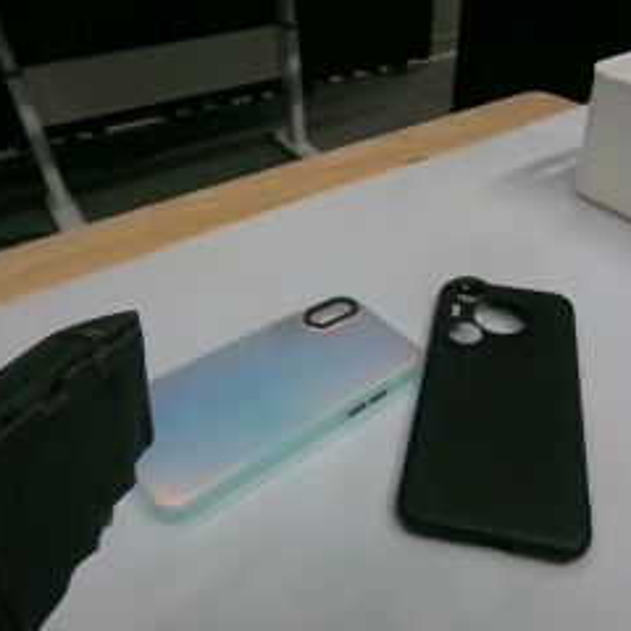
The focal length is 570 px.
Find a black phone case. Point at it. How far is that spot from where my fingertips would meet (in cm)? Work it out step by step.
Where the fingertips would meet: pixel (424, 354), depth ≈ 11.4 cm
Black phone case: pixel (492, 485), depth ≈ 23.5 cm
Ahead = object depth − fingertip depth = 23.5 − 11.4 = 12.1 cm
Right of the fingertips ≈ 3.9 cm
Down from the fingertips ≈ 6.2 cm
Total distance = √(ahead² + right² + down²) = √(12.1² + 3.9² + 6.2²) = 14.1 cm
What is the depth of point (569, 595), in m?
0.211
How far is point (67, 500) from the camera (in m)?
0.069
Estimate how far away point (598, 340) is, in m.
0.318
